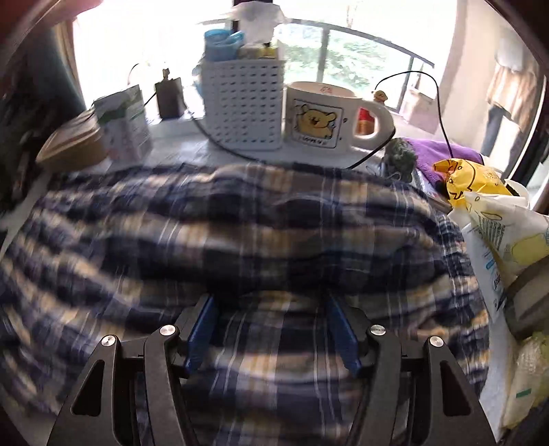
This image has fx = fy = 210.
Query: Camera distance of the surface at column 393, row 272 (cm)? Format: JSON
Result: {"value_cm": 9.7}
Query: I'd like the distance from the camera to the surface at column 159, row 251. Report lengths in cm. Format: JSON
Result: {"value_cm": 10.2}
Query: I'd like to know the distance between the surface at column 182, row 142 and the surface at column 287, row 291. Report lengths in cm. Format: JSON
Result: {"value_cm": 25.2}
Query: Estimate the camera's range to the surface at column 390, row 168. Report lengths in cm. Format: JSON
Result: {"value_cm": 20.4}
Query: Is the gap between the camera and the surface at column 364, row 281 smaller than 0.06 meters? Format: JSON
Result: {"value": false}
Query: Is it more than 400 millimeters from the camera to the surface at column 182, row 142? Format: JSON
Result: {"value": false}
